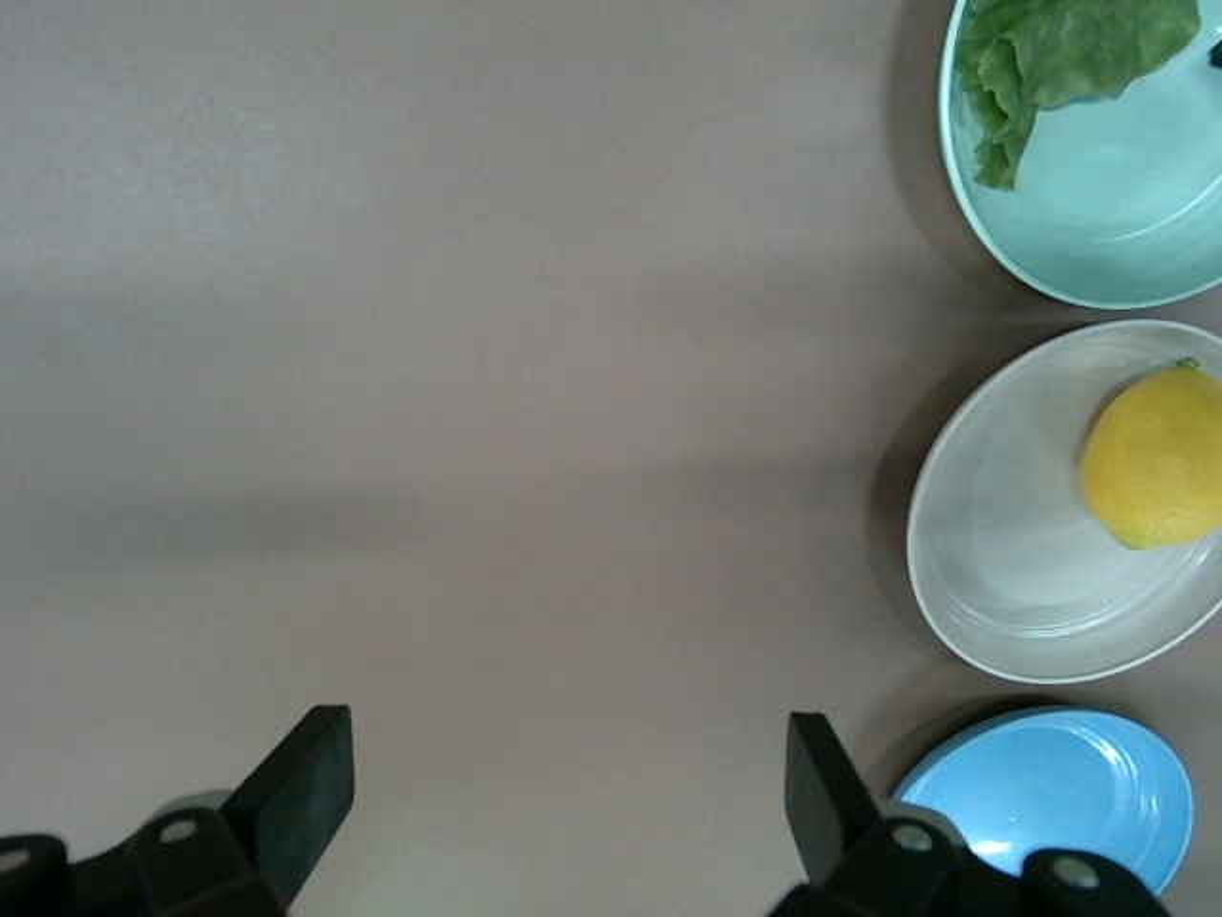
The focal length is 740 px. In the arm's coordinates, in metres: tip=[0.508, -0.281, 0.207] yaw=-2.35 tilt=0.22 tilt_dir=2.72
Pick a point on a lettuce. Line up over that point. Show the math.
Lettuce: at (1028, 56)
Spot straight below the gripper: (562, 470)
Gap right in the image ≈ 0.201 m
Gap up in the image ≈ 0.179 m
Image right, in the arm's axes = (cos(yaw), sin(yaw)) = (cos(-2.35), sin(-2.35)) = (-0.703, -0.711)
Image up, in the arm's axes = (-sin(yaw), cos(yaw)) = (0.711, -0.703)
Move = gap right × image right + gap up × image up = 0.201 × (-0.703, -0.711) + 0.179 × (0.711, -0.703) = (-0.014, -0.269) m
New position = tip + move = (0.508, -0.281) + (-0.014, -0.269) = (0.494, -0.550) m
Distance to move = √((-0.014)² + (-0.269)²) = 0.269 m
Lined up to begin with (within 0.02 m)? 0.269 ≥ 0.02, so no
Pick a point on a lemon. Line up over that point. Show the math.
Lemon: at (1152, 459)
Spot straight below the gripper: (562, 470)
Gap right in the image ≈ 0.264 m
Gap up in the image ≈ 0.010 m
Image right, in the arm's axes = (cos(yaw), sin(yaw)) = (cos(-2.35), sin(-2.35)) = (-0.703, -0.711)
Image up, in the arm's axes = (-sin(yaw), cos(yaw)) = (0.711, -0.703)
Move = gap right × image right + gap up × image up = 0.264 × (-0.703, -0.711) + 0.010 × (0.711, -0.703) = (-0.178, -0.195) m
New position = tip + move = (0.508, -0.281) + (-0.178, -0.195) = (0.330, -0.476) m
Distance to move = √((-0.178)² + (-0.195)²) = 0.264 m
Lined up to begin with (within 0.02 m)? 0.264 ≥ 0.02, so no
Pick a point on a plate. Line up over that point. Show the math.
Plate: at (1024, 583)
Spot straight below the gripper: (562, 470)
Gap right in the image ≈ 0.250 m
Gap up in the image ≈ -0.077 m
Image right, in the arm's axes = (cos(yaw), sin(yaw)) = (cos(-2.35), sin(-2.35)) = (-0.703, -0.711)
Image up, in the arm's axes = (-sin(yaw), cos(yaw)) = (0.711, -0.703)
Move = gap right × image right + gap up × image up = 0.250 × (-0.703, -0.711) + (-0.077) × (0.711, -0.703) = (-0.230, -0.124) m
New position = tip + move = (0.508, -0.281) + (-0.230, -0.124) = (0.278, -0.405) m
Distance to move = √((-0.230)² + (-0.124)²) = 0.261 m
Lined up to begin with (within 0.02 m)? 0.261 ≥ 0.02, so no
